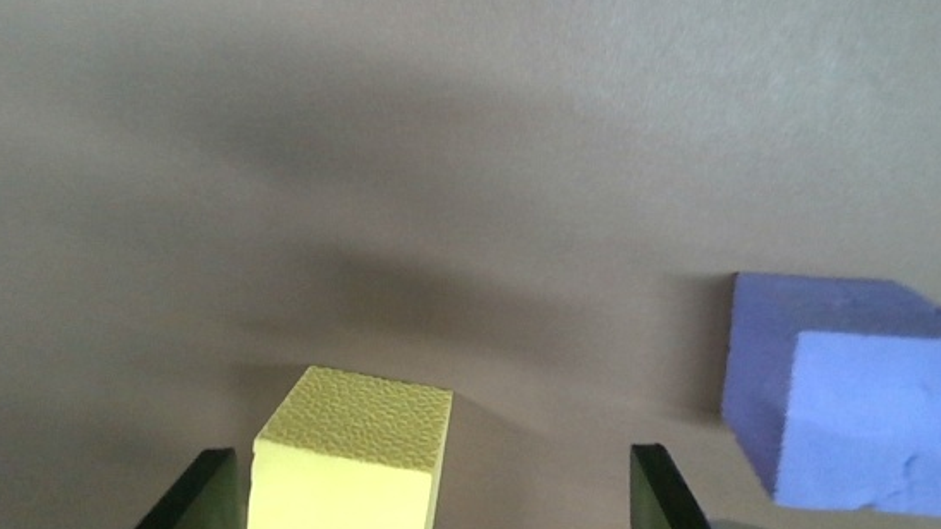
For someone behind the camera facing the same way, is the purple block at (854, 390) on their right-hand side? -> yes
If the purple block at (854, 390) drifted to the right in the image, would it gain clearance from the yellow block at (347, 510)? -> yes
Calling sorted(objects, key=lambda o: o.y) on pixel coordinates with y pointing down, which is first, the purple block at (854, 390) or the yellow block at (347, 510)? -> the purple block
